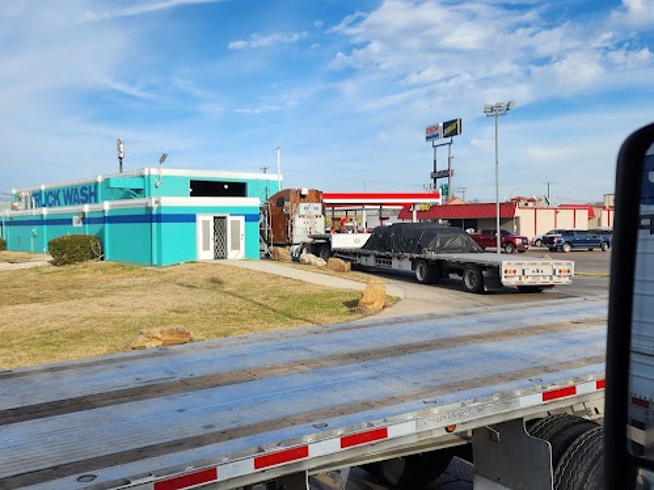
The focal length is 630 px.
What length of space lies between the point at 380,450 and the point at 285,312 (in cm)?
1146

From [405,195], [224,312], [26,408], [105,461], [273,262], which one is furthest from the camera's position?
[405,195]

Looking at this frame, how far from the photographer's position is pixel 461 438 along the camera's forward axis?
3.70 meters

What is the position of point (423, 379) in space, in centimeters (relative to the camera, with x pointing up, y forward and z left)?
(-81, 384, -59)

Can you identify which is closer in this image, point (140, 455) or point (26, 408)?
point (140, 455)

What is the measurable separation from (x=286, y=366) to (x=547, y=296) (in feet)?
49.6

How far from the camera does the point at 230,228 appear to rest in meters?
29.8

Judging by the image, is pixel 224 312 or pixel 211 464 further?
pixel 224 312

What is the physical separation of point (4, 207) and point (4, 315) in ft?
153

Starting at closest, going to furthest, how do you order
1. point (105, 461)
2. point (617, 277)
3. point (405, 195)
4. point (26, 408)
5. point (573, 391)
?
point (617, 277), point (105, 461), point (26, 408), point (573, 391), point (405, 195)

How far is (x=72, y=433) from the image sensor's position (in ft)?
9.42

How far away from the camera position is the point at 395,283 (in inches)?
822

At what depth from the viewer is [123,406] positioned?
326cm

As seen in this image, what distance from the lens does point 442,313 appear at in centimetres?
629

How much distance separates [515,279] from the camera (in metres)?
16.6

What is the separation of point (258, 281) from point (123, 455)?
1807 centimetres

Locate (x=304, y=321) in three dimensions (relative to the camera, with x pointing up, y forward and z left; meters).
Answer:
(-1.62, 13.23, 0.48)

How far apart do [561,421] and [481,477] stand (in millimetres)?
591

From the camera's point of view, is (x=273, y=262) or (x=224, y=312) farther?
(x=273, y=262)

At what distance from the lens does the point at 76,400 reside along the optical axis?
3397mm

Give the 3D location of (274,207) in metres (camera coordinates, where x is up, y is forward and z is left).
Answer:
(1.86, 31.23, 2.63)

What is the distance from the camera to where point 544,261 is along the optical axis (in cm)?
1702

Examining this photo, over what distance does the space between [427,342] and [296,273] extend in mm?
17951
